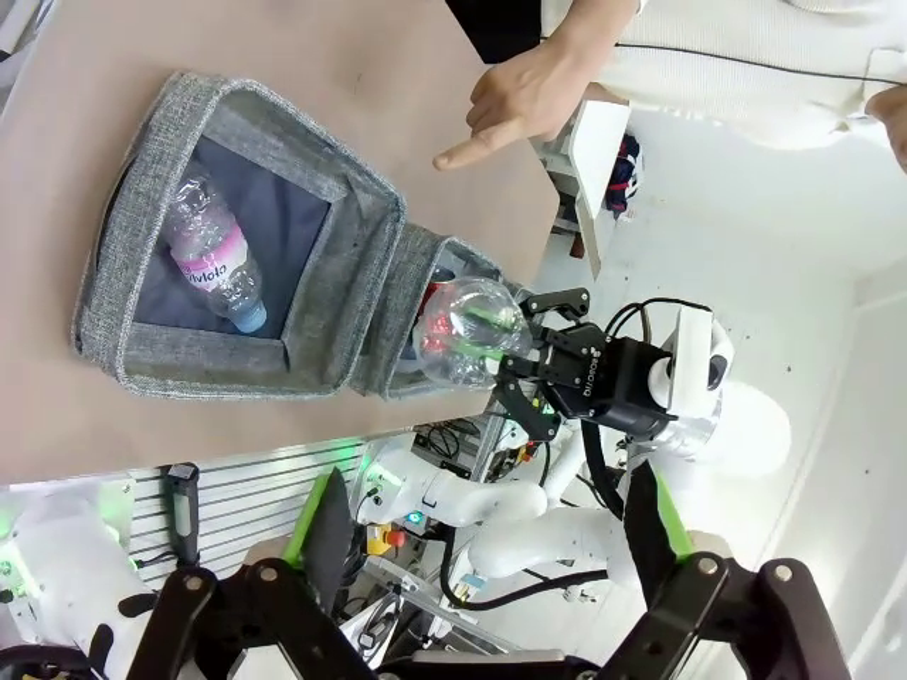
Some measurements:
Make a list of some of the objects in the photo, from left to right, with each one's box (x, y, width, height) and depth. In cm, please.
1. gray fabric storage bin: [72, 74, 333, 326]; 54.8 cm
2. clear plastic bottle: [162, 162, 104, 171]; 33.6 cm
3. gray fabric storage bin: [351, 224, 154, 176]; 59.2 cm

